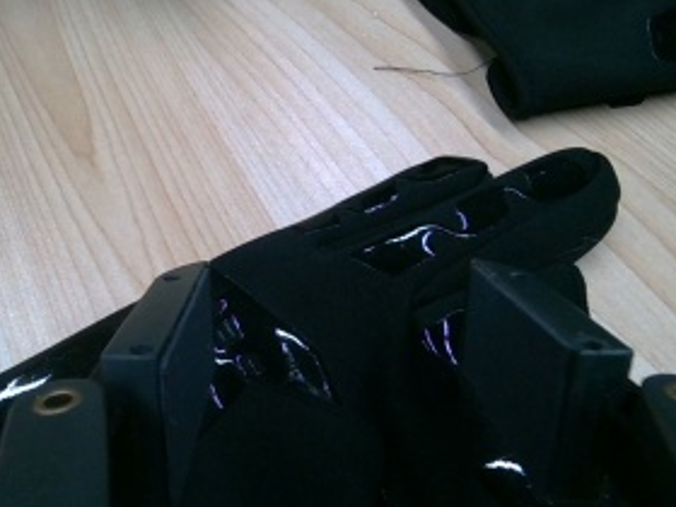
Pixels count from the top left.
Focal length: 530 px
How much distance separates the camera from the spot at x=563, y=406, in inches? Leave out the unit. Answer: 2.8
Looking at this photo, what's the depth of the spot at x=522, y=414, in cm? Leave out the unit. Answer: 8.0
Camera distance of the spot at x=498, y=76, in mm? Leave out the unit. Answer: 174
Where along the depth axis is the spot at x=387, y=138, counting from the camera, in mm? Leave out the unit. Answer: 165
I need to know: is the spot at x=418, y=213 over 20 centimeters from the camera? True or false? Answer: False.
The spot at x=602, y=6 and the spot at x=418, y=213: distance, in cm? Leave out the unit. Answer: 10.6
